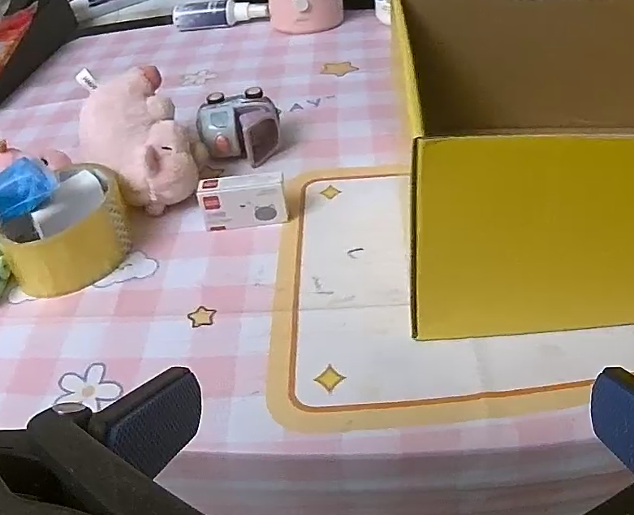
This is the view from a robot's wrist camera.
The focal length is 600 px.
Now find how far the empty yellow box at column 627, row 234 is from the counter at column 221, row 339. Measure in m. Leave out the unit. 0.22
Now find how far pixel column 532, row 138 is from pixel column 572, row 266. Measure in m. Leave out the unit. 0.08
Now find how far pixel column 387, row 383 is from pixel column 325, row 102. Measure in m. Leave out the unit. 0.31
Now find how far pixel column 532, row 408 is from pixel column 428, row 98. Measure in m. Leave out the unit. 0.27
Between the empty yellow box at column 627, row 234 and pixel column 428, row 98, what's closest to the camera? empty yellow box at column 627, row 234
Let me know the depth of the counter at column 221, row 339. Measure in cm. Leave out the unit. 33
